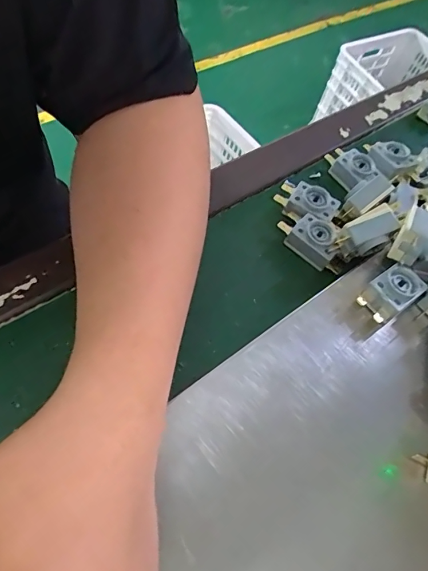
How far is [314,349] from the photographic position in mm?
270

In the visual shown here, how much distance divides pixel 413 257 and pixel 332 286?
53 mm

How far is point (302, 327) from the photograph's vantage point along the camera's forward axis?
277mm

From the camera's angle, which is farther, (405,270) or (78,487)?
(405,270)

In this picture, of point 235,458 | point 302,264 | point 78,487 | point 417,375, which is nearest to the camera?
point 78,487

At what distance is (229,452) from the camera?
0.756 feet

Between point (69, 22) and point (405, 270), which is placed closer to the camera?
point (69, 22)

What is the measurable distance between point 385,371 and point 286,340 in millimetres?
63

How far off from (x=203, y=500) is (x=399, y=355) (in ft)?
0.479

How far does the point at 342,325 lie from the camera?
0.921ft

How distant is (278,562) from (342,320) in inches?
5.61

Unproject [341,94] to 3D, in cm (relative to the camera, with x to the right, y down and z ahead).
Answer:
(44.5, -66.9, 152.9)

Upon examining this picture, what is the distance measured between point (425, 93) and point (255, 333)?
36.5 centimetres

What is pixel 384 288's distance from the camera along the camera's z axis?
0.913 ft

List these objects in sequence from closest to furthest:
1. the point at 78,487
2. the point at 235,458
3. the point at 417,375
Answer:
the point at 78,487 < the point at 235,458 < the point at 417,375

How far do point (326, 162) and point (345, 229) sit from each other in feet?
0.368

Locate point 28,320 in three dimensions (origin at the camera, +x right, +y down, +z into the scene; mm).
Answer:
(-115, 22, 272)

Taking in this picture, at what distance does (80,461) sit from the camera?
16.3cm

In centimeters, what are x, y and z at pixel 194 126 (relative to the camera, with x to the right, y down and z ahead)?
(-1.3, -10.5, 28.8)

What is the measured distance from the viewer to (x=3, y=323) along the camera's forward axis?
270mm

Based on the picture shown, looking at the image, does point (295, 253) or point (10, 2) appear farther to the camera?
point (295, 253)

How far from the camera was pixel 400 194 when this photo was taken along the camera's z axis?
0.348 m

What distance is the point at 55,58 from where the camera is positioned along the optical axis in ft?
0.801
